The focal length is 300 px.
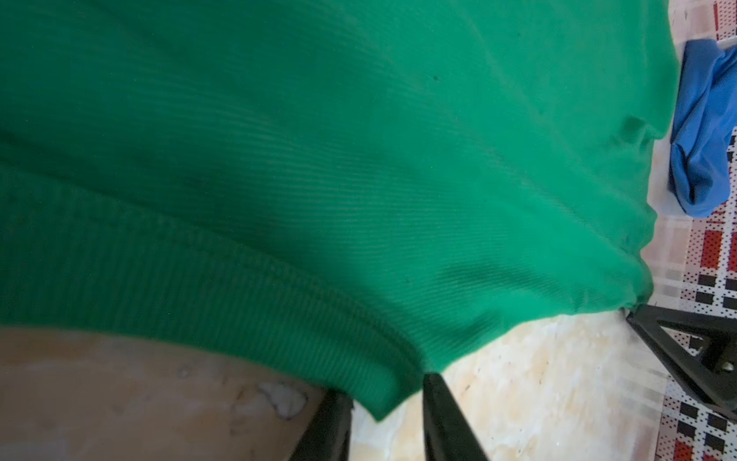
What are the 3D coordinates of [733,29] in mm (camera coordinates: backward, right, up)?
(-509, 687, 353)

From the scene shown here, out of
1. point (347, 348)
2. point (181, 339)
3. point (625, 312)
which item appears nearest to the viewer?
point (181, 339)

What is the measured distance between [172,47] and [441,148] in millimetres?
74

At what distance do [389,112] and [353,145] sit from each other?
0.046ft

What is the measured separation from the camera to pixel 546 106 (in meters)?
0.141

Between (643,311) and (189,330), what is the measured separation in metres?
0.358

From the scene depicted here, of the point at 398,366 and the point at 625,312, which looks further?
the point at 625,312

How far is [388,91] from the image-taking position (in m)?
0.084

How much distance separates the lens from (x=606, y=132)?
0.191 metres

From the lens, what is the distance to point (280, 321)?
80 millimetres

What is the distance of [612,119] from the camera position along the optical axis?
0.641 ft

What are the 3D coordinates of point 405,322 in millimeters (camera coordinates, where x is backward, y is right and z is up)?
(-105, 14, -30)

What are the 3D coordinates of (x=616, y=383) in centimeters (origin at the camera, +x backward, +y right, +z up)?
(-29.7, 25.8, -14.8)

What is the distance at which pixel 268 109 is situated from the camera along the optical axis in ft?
0.240

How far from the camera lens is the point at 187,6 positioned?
2.44 inches

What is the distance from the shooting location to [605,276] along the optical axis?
0.730ft

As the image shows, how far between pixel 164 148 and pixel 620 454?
20.02 inches

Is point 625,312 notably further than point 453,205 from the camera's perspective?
Yes

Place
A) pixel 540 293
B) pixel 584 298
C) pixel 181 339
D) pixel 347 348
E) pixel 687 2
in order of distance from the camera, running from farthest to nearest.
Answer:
pixel 687 2 → pixel 584 298 → pixel 540 293 → pixel 347 348 → pixel 181 339

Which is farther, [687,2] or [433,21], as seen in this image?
[687,2]

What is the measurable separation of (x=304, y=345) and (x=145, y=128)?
60 mm

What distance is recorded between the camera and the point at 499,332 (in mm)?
135

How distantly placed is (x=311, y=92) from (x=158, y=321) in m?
0.061
